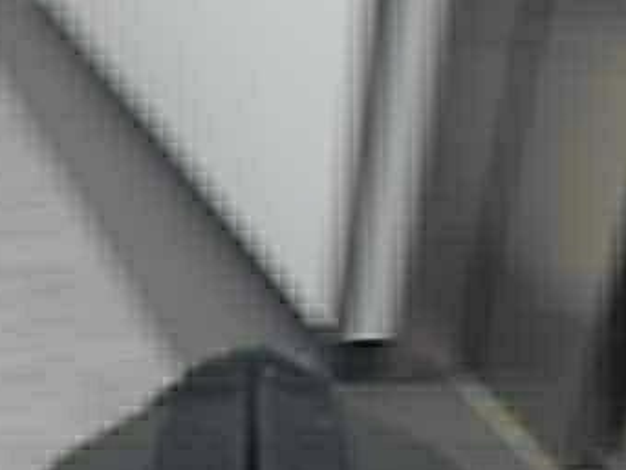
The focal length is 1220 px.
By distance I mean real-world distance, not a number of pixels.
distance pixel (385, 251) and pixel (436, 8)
1.3 ft.
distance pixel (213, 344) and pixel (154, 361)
0.3 ft.
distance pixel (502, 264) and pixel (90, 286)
2.6 ft.
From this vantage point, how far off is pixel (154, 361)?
6.7 ft.
